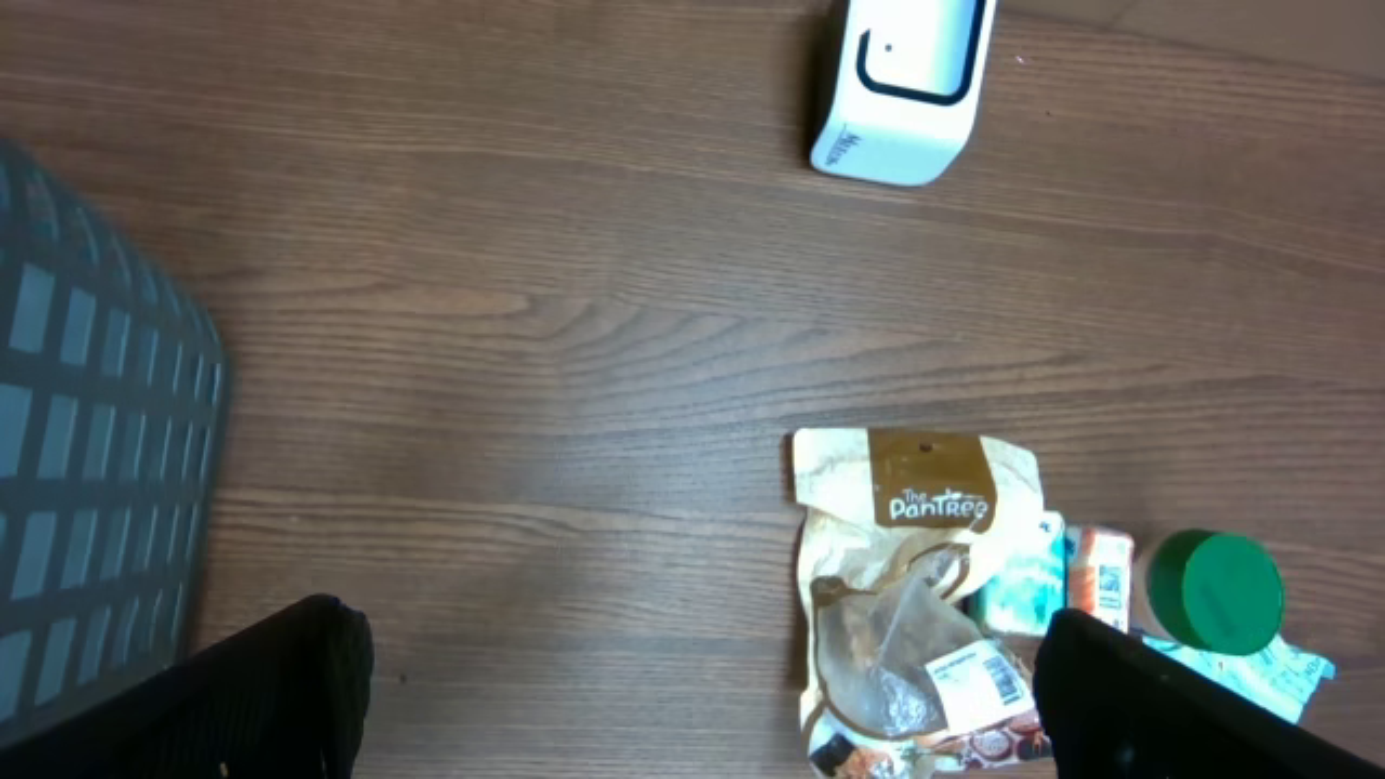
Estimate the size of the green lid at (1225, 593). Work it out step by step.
Actual size ~ 7.4 cm
Endpoints: (1147, 582), (1284, 602)
Apparent size = sqrt((1284 - 1147)**2 + (602 - 582)**2) = 138 px
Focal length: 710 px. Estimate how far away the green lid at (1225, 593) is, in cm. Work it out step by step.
Depth = focal length * actual size / apparent size = 710 * 7.4 / 138 = 38.1 cm
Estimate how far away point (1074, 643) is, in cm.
8.7
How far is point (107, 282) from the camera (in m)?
0.243
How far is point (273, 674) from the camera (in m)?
0.078
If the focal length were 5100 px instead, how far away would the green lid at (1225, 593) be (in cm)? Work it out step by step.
Depth = focal length * actual size / apparent size = 5100 * 7.4 / 138 = 273.5 cm
